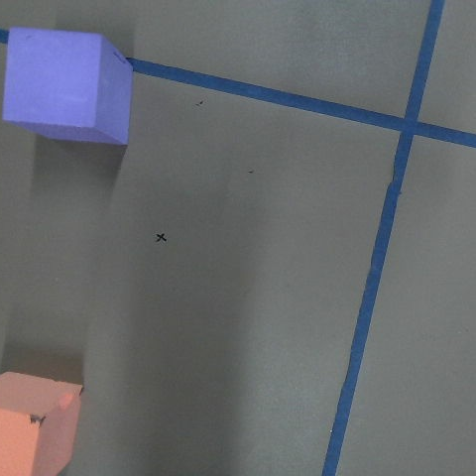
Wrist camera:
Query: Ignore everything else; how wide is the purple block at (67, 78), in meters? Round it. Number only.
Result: 0.08
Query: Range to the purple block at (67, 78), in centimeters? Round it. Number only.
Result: 29
